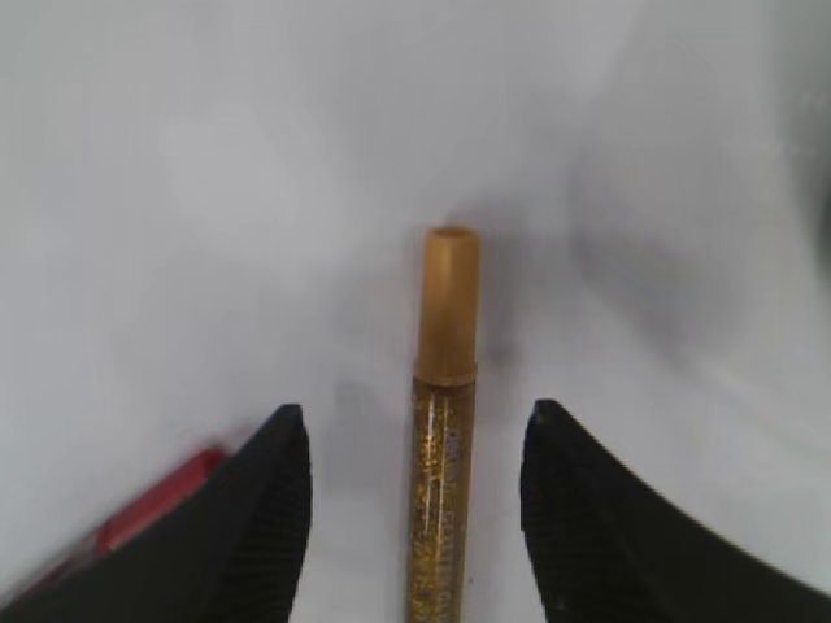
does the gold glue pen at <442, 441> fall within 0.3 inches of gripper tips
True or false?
False
